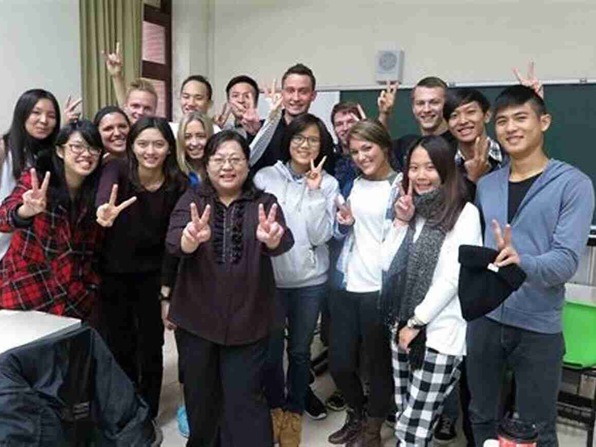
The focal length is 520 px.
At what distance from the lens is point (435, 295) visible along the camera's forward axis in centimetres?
188

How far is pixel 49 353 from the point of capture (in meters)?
1.30

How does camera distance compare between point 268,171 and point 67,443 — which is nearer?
point 67,443

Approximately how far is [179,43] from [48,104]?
3.65 meters

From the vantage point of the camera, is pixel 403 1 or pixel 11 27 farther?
pixel 403 1

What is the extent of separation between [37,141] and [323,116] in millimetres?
3236

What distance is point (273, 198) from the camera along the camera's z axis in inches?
81.5

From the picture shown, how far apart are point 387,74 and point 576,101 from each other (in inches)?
63.1

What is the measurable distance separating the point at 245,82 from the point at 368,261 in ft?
3.93

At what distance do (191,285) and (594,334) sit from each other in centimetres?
186

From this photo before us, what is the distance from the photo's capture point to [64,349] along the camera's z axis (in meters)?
1.33

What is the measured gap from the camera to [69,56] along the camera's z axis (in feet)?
14.7

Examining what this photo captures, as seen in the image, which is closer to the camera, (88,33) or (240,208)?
(240,208)

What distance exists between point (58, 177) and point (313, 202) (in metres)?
1.07

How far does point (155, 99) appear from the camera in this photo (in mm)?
2827

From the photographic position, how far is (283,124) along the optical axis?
8.55 feet

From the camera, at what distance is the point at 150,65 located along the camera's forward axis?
216 inches

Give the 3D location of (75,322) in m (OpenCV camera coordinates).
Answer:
(-0.78, 0.35, 1.82)

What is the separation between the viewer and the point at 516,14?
173 inches

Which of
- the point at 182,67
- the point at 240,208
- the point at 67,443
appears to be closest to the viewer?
the point at 67,443

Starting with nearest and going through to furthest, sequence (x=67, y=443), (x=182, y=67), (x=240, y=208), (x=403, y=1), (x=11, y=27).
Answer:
1. (x=67, y=443)
2. (x=240, y=208)
3. (x=11, y=27)
4. (x=403, y=1)
5. (x=182, y=67)

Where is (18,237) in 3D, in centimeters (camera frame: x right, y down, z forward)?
(-110, 6, 204)

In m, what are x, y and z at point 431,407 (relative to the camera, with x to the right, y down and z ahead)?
(0.49, 0.68, 1.95)
